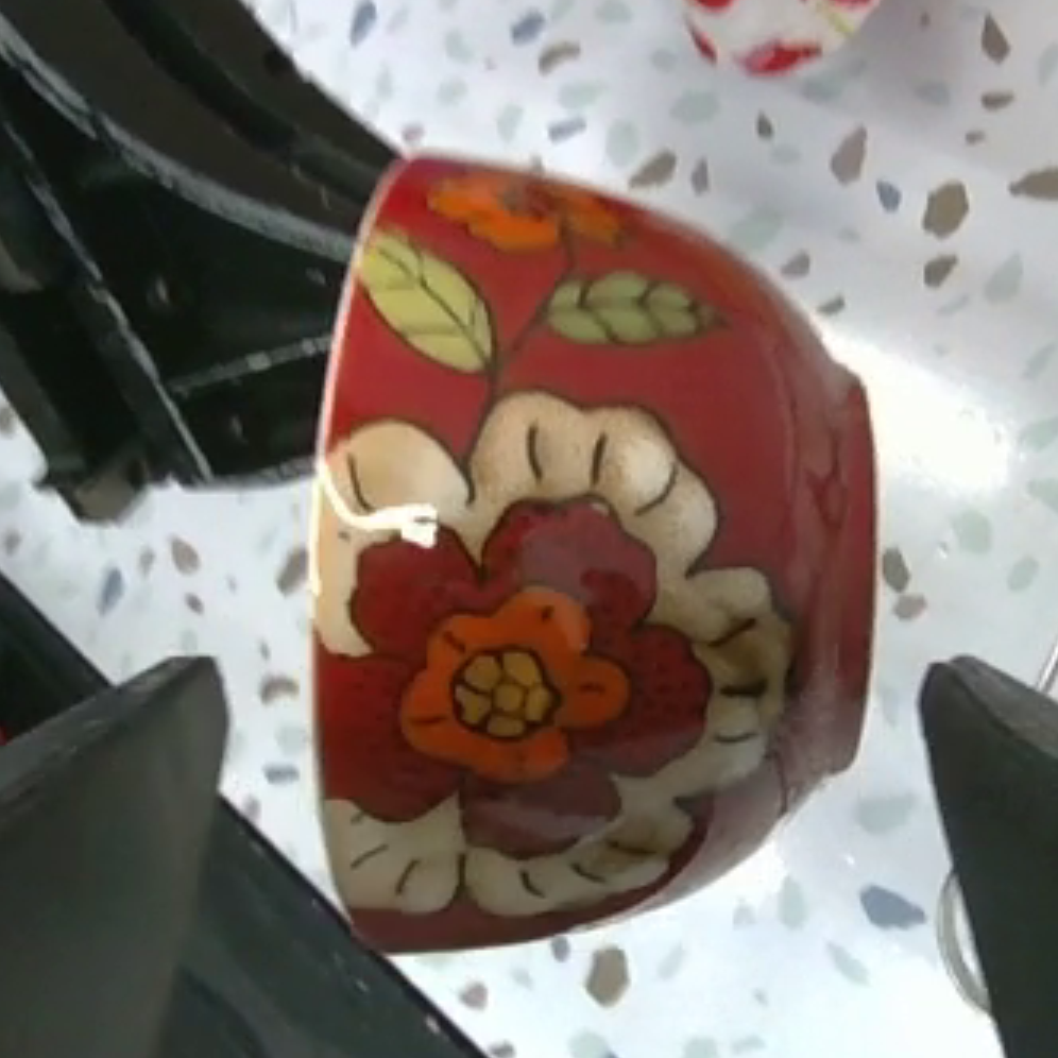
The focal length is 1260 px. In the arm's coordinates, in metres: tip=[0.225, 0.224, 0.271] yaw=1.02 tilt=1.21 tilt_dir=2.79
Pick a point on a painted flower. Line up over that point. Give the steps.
Painted flower: pixel (536, 683)
Where the gripper would land: (567, 686)
Error right in the picture ~ 0.002 m
Error up in the picture ~ -0.002 m
Picture right, in the arm's axes = (cos(yaw), sin(yaw)) = (cos(1.02), sin(1.02)) = (0.523, 0.852)
Picture up, in the arm's axes = (-sin(yaw), cos(yaw)) = (-0.852, 0.523)
Move = error right * picture right + error up * picture up = 0.002 * (0.523, 0.852) + (-0.002) * (-0.852, 0.523) = (0.003, 0.001) m
Target = tip + move = (0.225, 0.224) + (0.003, 0.001) = (0.228, 0.225) m
Distance to move = sqrt(0.003**2 + 0.001**2) = 0.003 m
Lined up already (within 0.02 m)? 0.003 < 0.02, so yes
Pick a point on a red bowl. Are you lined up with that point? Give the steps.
Red bowl: pixel (594, 485)
Where the gripper would land: (567, 686)
Error right in the picture ~ 0.011 m
Error up in the picture ~ 0.018 m
Picture right, in the arm's axes = (cos(yaw), sin(yaw)) = (cos(1.02), sin(1.02)) = (0.523, 0.852)
Picture up, in the arm's axes = (-sin(yaw), cos(yaw)) = (-0.852, 0.523)
Move = error right * picture right + error up * picture up = 0.011 * (0.523, 0.852) + 0.018 * (-0.852, 0.523) = (-0.010, 0.019) m
Target = tip + move = (0.225, 0.224) + (-0.010, 0.019) = (0.215, 0.243) m
Distance to move = sqrt((-0.010)**2 + 0.019**2) = 0.021 m
Lined up (within 0.02 m)? 0.021 >= 0.02, so no
